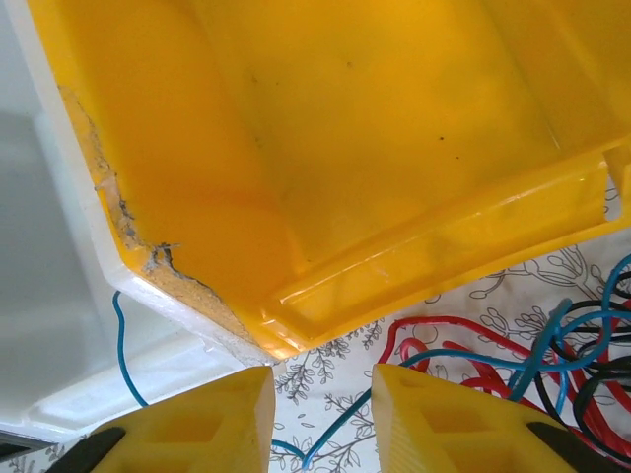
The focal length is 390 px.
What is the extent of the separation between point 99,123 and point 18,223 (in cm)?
13.6

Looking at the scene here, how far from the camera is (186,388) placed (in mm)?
149

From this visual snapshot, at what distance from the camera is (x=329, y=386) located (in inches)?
6.26

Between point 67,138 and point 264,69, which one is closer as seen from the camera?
point 67,138

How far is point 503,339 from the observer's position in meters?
0.134

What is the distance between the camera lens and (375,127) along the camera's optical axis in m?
0.145

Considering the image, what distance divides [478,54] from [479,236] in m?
0.072

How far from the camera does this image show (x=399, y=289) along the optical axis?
11.1 cm

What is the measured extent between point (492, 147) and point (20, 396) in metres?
0.208

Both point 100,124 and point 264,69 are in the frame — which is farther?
point 264,69

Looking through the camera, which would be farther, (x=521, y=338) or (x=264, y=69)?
(x=264, y=69)

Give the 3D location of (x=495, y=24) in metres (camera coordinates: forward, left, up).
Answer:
(0.126, -0.059, 0.070)

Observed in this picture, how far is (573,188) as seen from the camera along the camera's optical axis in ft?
0.295

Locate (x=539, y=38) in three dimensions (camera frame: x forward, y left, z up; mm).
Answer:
(101, -59, 52)

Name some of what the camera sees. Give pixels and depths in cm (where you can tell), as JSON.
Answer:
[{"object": "yellow bin", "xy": [345, 148], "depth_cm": 14.9}, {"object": "blue strand", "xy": [463, 355]}]

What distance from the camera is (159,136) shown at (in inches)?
4.22

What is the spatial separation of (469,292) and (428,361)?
0.030 m

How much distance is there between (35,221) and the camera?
194 mm
